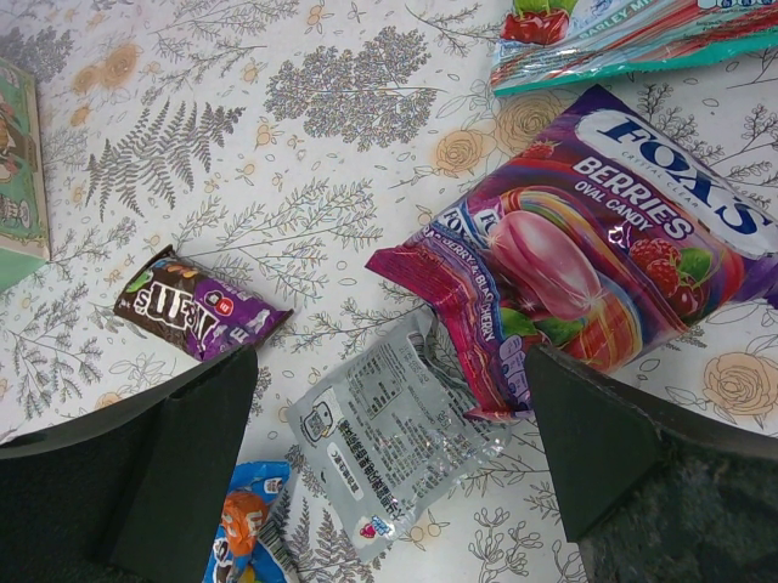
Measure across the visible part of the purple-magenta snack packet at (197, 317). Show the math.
Real span ≈ 4.8 cm
Endpoints: (181, 349), (218, 279)
Span in the image = √((218 - 181)² + (349 - 279)²) = 79 px
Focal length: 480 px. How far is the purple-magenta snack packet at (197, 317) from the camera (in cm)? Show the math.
Distance from the camera = focal length × real span / span in the image = 480 × 4.8 / 79 = 29.2 cm
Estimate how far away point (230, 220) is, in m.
0.320
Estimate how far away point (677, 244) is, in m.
0.170
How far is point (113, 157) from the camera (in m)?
0.382
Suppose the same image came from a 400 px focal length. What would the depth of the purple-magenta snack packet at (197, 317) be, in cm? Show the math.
Distance from the camera = focal length × real span / span in the image = 400 × 4.8 / 79 = 24.3 cm
